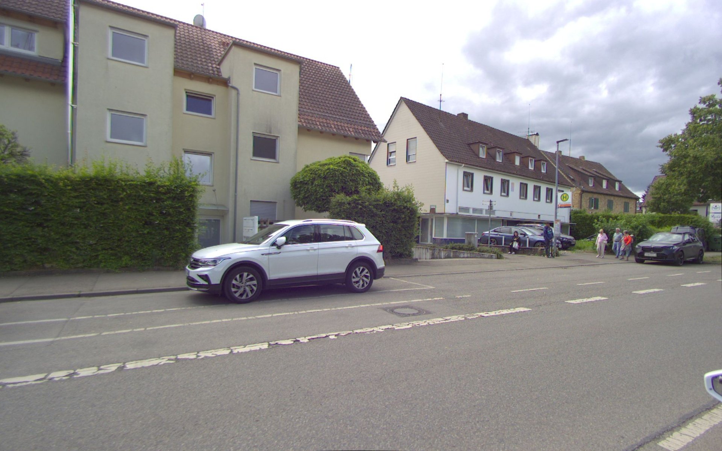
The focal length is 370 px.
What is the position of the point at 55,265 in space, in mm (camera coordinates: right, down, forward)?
(-7635, 898, 9170)

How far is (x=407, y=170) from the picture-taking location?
30.2m

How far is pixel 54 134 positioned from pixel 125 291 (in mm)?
8842

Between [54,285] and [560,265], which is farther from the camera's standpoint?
[560,265]

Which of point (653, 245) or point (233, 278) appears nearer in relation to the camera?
point (233, 278)

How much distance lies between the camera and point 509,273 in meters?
12.8

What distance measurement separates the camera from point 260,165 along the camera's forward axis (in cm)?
1580

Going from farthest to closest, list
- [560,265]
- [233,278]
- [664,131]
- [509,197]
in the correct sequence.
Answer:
[509,197] > [664,131] > [560,265] > [233,278]

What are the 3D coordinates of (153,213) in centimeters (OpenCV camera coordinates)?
(-576, -40, 1015)

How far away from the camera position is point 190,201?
10630 millimetres

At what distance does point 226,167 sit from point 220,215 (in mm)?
2110

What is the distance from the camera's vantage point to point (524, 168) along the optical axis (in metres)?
35.0

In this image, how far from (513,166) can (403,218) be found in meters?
22.8

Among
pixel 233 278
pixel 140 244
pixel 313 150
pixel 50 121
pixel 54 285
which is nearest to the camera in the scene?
pixel 233 278

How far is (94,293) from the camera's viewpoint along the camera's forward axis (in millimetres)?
7611

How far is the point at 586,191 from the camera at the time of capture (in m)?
48.4

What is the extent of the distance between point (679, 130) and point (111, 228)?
111 feet

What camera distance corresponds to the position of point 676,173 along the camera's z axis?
2285 cm

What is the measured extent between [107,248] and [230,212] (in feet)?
18.7

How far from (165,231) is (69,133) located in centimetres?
627

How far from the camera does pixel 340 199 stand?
13337mm

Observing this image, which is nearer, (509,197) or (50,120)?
(50,120)

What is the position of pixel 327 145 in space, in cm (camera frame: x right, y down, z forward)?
(-183, -398, 1855)
